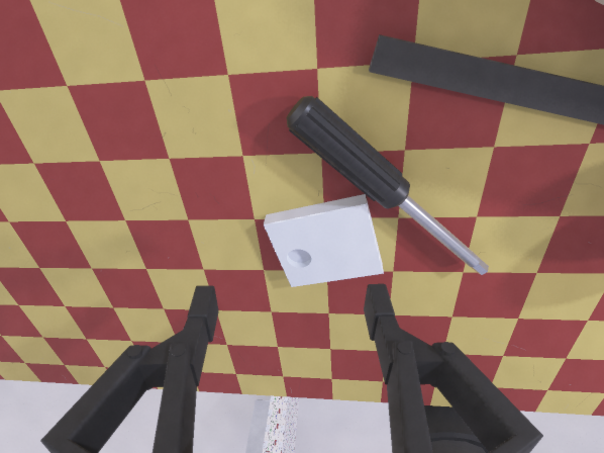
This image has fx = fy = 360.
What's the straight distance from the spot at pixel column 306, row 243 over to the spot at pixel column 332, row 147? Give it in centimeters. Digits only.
7.3
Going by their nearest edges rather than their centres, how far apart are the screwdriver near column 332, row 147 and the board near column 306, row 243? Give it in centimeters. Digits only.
0.5
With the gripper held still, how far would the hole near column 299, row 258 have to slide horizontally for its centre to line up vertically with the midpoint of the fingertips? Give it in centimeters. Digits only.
4.2
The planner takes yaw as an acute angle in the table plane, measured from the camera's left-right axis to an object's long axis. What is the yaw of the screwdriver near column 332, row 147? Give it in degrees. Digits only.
41
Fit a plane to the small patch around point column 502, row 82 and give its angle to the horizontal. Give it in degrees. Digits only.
0
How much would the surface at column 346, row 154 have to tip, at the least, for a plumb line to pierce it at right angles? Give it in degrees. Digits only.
7
